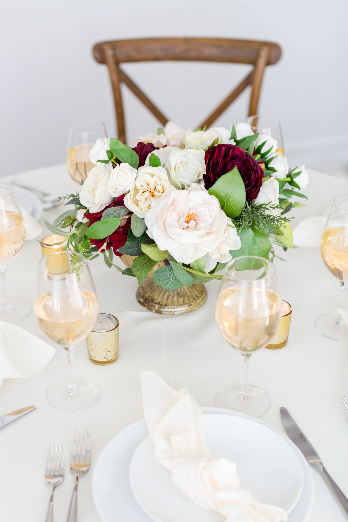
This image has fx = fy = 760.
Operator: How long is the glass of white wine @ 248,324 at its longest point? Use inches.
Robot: 7.8
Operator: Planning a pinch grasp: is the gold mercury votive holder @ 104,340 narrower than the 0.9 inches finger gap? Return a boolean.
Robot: False
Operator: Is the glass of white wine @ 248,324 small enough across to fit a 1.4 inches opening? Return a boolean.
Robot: False
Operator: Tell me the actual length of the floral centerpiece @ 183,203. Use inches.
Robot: 14.7
